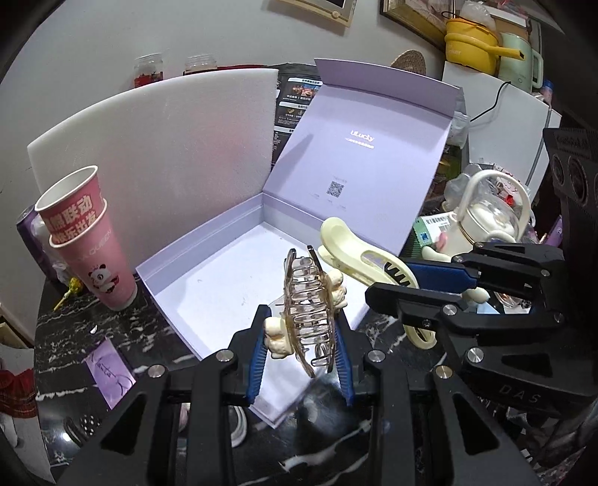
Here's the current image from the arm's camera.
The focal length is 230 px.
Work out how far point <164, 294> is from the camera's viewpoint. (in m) 0.263 m or so.
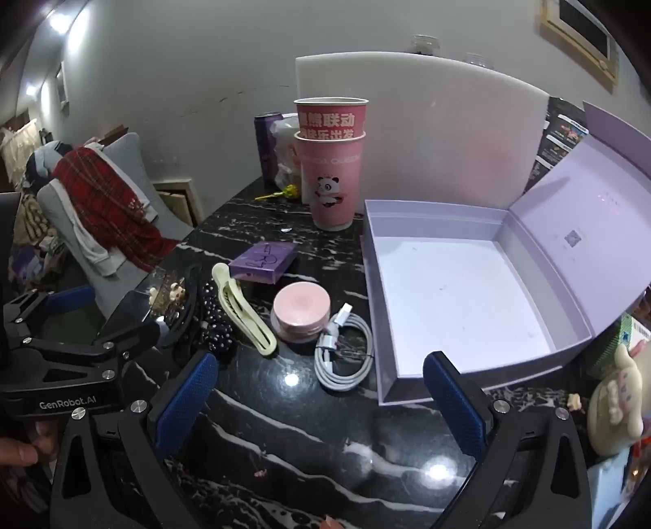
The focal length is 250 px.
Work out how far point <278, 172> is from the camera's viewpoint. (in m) 0.448 m or so.
